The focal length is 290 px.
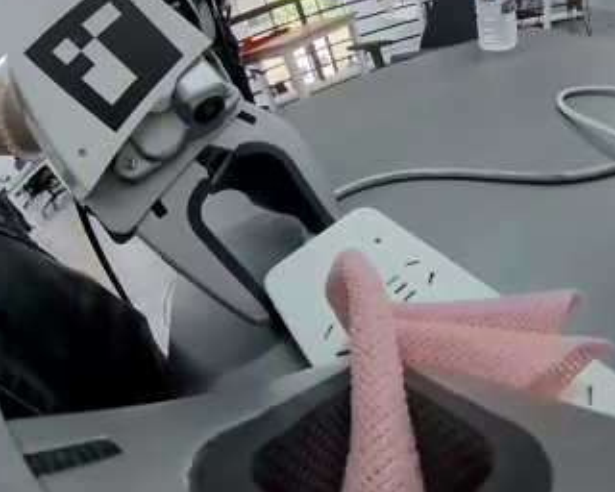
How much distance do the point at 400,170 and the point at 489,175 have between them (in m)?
0.081

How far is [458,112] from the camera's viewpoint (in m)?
0.281

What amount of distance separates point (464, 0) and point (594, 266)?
135.9 centimetres

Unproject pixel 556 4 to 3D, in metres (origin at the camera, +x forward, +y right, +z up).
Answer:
(2.311, 3.405, 3.526)

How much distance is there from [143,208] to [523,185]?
0.252m

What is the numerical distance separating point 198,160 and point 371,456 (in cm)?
17.0

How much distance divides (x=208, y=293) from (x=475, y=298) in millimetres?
138

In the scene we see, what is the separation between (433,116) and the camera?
293 mm

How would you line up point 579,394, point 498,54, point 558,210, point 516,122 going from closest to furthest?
point 579,394 → point 558,210 → point 516,122 → point 498,54

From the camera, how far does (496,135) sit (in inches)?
9.00

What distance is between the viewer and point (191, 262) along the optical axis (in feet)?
0.514

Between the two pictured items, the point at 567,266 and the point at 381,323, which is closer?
the point at 381,323

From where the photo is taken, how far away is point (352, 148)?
30.6 centimetres

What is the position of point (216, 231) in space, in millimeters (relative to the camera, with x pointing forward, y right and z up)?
(296, -92, 14)

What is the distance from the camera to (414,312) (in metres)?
0.126

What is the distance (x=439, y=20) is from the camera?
1018 millimetres

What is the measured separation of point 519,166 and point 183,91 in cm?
24.4

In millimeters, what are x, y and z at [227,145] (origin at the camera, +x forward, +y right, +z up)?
(169, -49, 59)

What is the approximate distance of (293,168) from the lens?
0.615 feet

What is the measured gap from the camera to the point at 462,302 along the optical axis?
0.399ft

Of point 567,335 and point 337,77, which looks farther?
point 337,77

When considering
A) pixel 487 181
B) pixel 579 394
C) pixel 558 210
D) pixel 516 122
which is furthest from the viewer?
pixel 516 122

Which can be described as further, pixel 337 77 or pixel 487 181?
pixel 337 77
